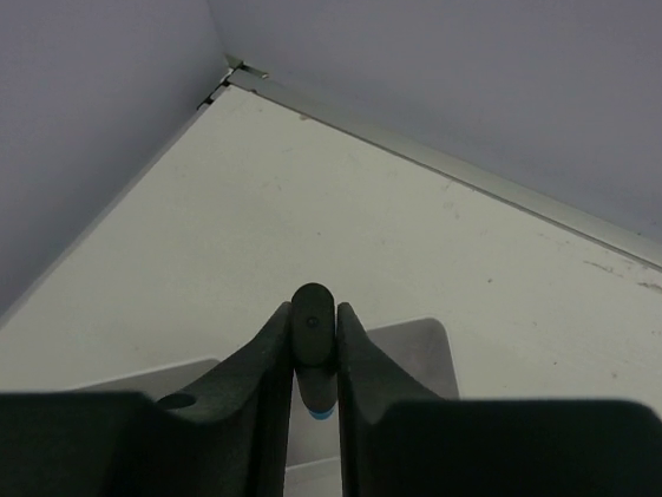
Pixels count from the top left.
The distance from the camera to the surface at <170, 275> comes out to 0.37 meters.
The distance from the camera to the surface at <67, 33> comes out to 0.36 meters.
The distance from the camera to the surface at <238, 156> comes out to 0.43 meters.
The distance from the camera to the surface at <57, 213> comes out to 0.41 meters.
